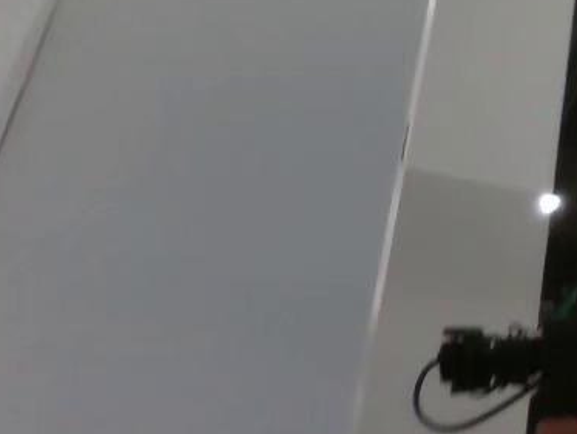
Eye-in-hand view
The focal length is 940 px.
the point at (426, 227) camera distance ... 82.7 inches
distance from the point at (79, 297) to the point at (218, 250) ... 5.3 inches
estimated depth of the point at (218, 250) ... 34.4 inches
distance camera to the point at (42, 181) ... 36.1 inches
camera range to the point at (287, 342) ... 32.7 inches
